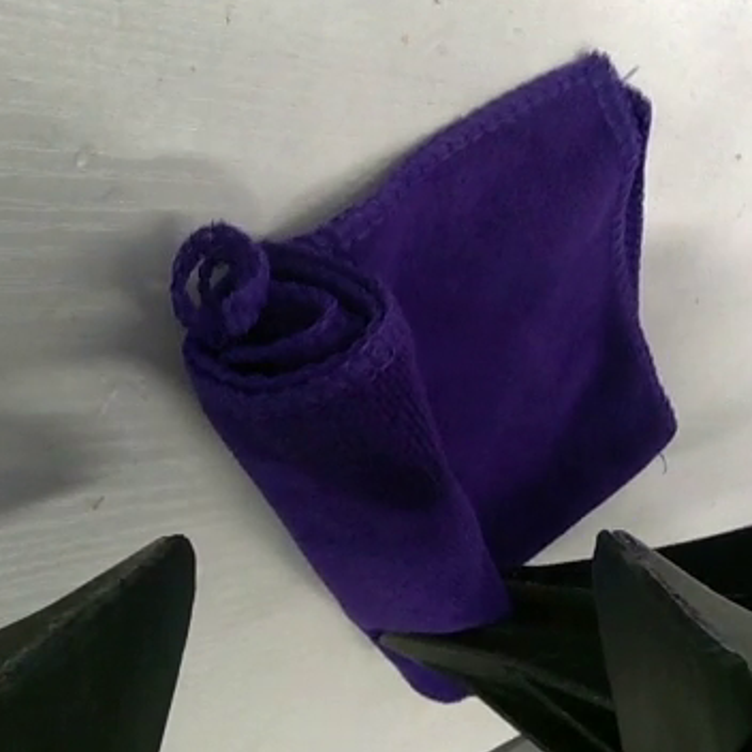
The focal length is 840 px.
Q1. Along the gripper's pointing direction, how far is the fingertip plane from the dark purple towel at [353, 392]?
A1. 2.1 centimetres

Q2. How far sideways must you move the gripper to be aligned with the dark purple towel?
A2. 0.7 centimetres left

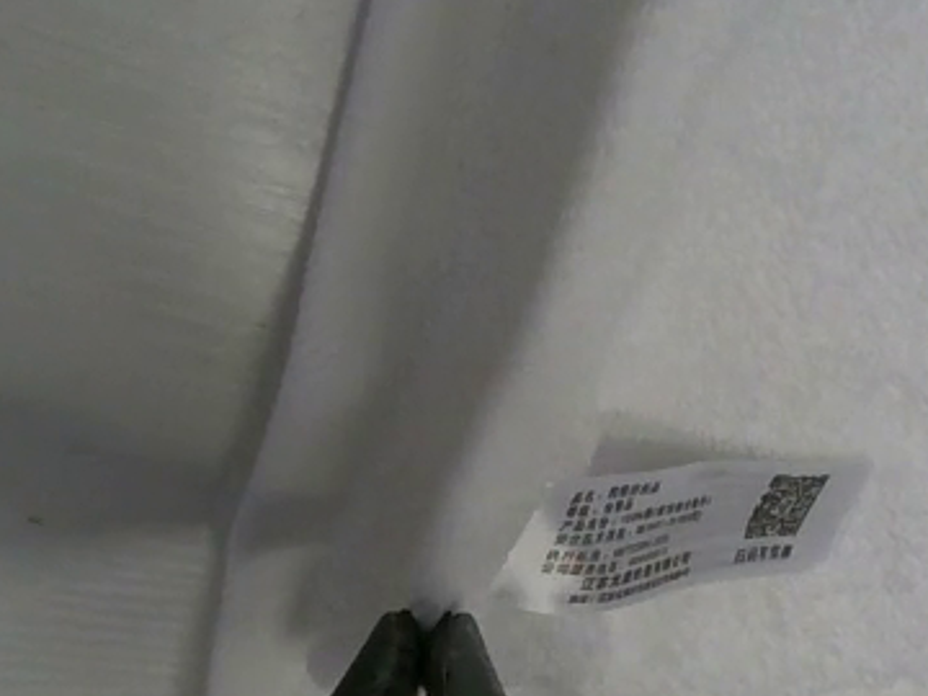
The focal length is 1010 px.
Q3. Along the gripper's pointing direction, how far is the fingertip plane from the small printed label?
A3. 2.6 centimetres

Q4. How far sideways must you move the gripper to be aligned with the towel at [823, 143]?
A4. 6.0 centimetres right

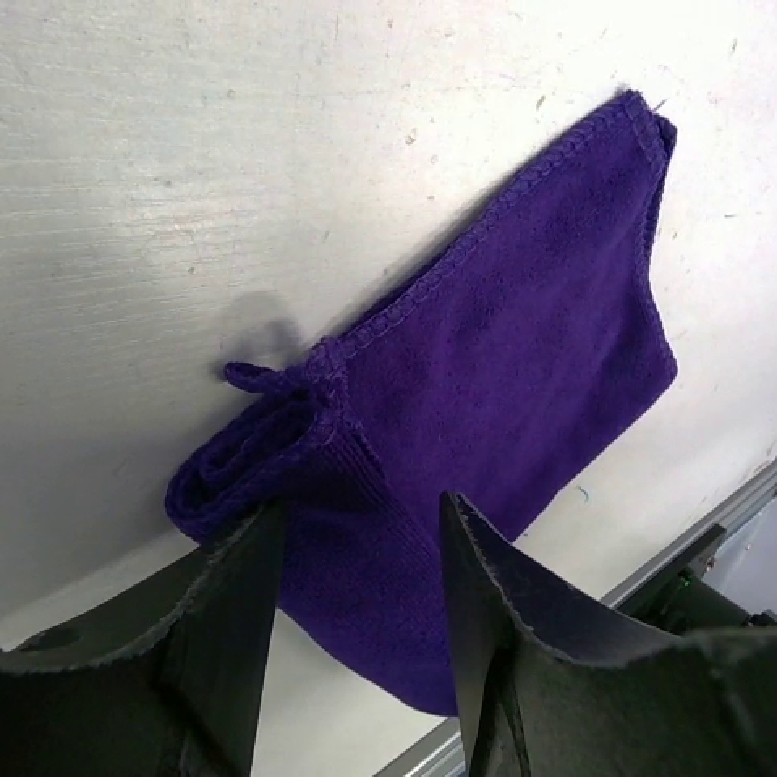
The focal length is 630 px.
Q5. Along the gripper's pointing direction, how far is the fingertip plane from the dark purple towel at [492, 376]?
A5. 5.3 centimetres

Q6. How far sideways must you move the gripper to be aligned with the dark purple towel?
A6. 3.8 centimetres right

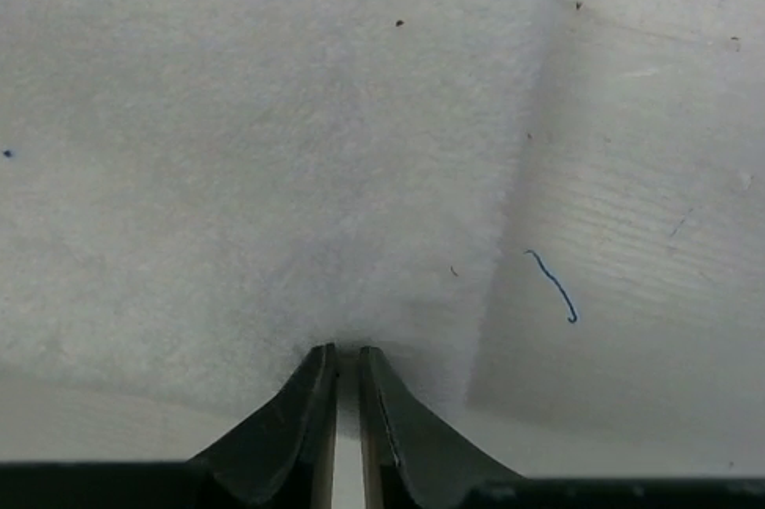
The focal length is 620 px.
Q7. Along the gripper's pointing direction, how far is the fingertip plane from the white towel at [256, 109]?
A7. 3.3 centimetres

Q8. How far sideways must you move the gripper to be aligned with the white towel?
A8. 1.9 centimetres left

